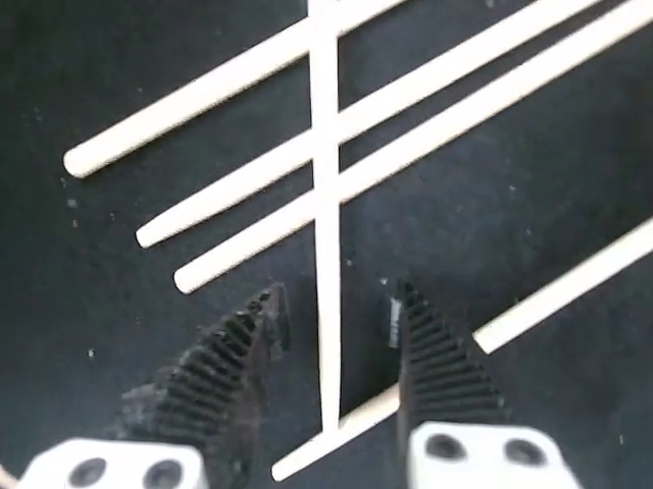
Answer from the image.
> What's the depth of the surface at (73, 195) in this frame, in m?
~0.12 meters
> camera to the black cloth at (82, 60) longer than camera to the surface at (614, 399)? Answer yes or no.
No
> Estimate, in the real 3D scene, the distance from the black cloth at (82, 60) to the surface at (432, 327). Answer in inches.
~4 inches
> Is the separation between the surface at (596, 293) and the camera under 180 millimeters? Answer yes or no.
Yes
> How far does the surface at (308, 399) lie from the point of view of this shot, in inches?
~6 inches
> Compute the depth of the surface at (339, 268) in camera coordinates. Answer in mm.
~129 millimeters
